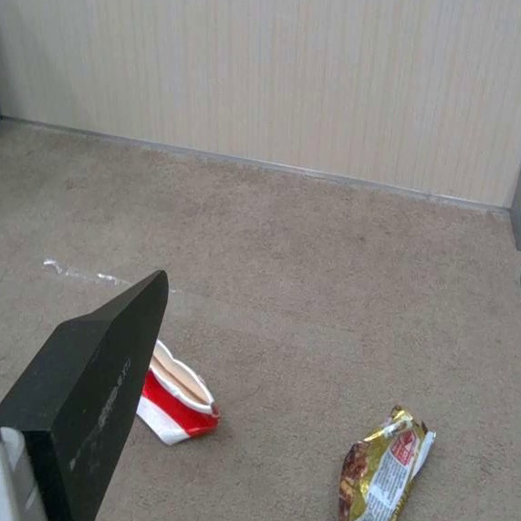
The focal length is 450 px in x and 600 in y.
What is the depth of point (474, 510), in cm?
49.2
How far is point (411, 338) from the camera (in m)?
0.681
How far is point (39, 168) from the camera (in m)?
0.961
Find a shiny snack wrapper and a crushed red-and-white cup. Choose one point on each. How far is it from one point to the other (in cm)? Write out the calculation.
Shiny snack wrapper: pixel (378, 487), depth ≈ 47.0 cm
Crushed red-and-white cup: pixel (172, 396), depth ≈ 47.7 cm
Difference in the image plane ≈ 23.0 cm
Depth difference = 47.7 - 47.0 = 0.7 cm
Total distance = √(difference in the image plane² + depth difference²) = √(23.0² + 0.7²) = 23.0 cm
